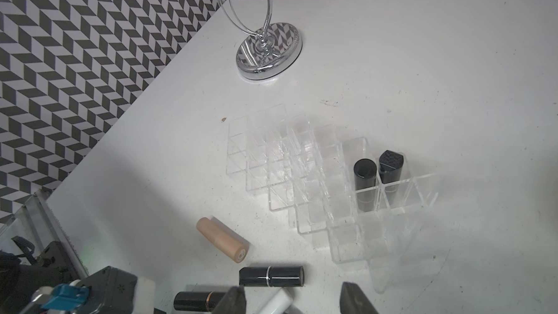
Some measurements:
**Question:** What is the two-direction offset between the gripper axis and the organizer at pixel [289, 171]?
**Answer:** right: 7 mm, then down: 47 mm

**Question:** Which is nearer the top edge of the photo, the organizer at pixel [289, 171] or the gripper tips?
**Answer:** the organizer at pixel [289, 171]

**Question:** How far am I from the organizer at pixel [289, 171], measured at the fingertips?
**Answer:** 218 mm

